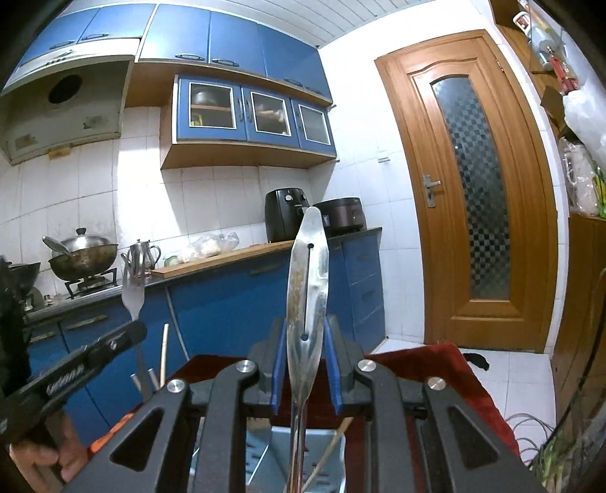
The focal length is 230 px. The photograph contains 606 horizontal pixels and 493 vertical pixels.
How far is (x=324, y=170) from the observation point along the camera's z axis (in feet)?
5.272

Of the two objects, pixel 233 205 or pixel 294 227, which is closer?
pixel 294 227

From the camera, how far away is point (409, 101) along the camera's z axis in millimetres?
1020

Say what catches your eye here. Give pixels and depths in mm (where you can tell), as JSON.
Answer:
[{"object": "white jar", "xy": [522, 19]}, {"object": "black air fryer", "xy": [284, 214], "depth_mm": 1161}]

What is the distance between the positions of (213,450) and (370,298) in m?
1.400

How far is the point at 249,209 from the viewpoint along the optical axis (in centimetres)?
136.4

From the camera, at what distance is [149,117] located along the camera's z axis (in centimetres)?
88.5

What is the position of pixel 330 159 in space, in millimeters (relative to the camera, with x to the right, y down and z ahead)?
(190, -735, 1532)

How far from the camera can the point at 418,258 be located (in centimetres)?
127.5

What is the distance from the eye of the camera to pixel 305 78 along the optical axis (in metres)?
1.173

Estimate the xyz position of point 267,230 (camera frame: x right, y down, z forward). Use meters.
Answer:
(-0.198, -0.183, 1.257)

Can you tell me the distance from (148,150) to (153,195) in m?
0.260

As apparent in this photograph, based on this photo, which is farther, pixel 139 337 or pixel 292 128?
pixel 292 128

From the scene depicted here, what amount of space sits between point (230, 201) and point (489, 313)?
5.378 ft

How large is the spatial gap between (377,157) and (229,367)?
1.490 metres

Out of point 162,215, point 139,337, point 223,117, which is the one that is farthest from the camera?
point 162,215

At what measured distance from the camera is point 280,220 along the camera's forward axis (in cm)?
116.9

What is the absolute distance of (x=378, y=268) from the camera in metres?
1.440
